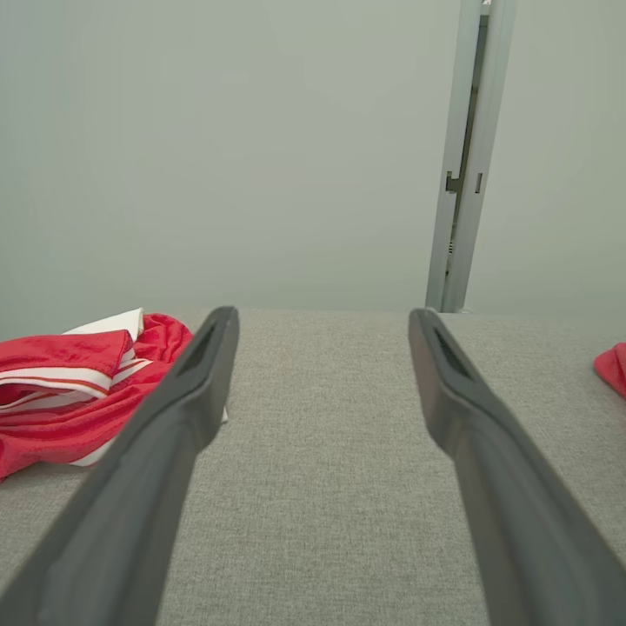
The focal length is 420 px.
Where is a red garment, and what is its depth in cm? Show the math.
Pixel: (37, 396)
Endpoints: (35, 337), (69, 463)
Size in the image = √((69 - 35)² + (463 - 337)²) = 131 px
Real size ≈ 9.0 cm
Depth = focal length × real size / size in the image = 420 × 9.0 / 131 = 28.9 cm
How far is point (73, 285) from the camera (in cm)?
83.8
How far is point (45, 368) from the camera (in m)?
0.29
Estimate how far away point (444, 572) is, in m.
0.22
